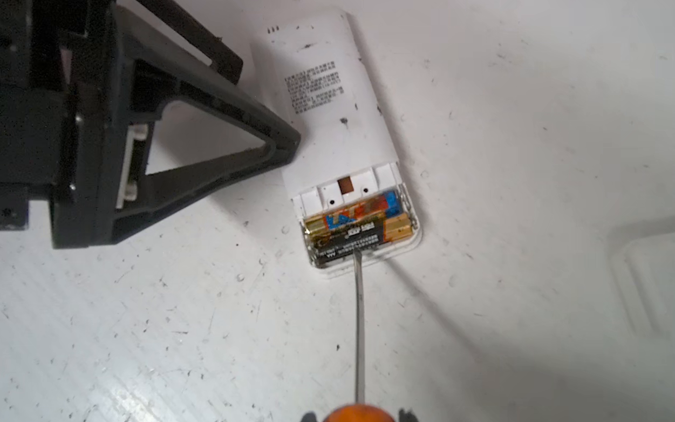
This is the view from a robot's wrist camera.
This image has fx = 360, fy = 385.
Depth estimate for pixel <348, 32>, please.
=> 19.0 cm
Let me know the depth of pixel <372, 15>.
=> 21.0 cm
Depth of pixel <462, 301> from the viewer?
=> 15.1 cm
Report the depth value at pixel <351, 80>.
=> 17.6 cm
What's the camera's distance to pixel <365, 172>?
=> 16.0 cm
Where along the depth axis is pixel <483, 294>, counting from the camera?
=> 15.1 cm
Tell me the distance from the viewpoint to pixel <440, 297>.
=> 15.3 cm
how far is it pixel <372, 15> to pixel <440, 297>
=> 15.2 cm
